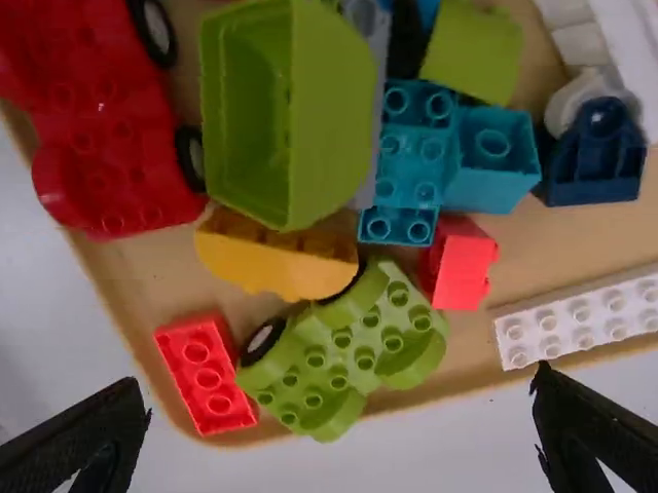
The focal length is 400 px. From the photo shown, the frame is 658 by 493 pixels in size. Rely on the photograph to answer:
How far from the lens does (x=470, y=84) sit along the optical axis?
138 millimetres

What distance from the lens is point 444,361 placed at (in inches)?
8.25

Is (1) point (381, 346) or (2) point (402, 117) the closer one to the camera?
(2) point (402, 117)

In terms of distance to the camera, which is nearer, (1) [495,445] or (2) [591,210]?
(2) [591,210]

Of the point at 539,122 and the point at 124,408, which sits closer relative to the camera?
the point at 124,408

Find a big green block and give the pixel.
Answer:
(329, 114)

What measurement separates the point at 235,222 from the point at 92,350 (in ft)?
0.391

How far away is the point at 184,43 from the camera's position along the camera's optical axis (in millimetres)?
160

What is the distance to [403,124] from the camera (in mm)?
150

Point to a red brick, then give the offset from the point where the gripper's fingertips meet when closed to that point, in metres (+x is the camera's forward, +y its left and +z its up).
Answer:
(206,374), offset (0.108, 0.067, -0.028)

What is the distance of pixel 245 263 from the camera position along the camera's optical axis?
0.522 ft

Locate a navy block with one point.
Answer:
(596, 155)

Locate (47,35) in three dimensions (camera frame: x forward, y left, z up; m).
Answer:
(0.139, 0.101, 0.075)

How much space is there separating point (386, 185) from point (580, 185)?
0.234 ft

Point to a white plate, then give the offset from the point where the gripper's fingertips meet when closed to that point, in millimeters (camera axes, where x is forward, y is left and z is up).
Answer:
(580, 313), offset (100, -118, 3)

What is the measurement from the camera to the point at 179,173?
154mm

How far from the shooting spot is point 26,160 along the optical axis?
169mm

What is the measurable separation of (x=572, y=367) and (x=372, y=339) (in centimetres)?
11.3

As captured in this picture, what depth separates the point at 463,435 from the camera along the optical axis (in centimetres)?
23.5

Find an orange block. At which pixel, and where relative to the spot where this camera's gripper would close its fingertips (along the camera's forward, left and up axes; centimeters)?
(272, 263), offset (6.4, 2.6, 2.9)

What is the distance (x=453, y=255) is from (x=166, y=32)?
14.1cm

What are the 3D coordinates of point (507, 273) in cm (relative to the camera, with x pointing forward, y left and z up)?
(19.5, -8.2, -1.1)
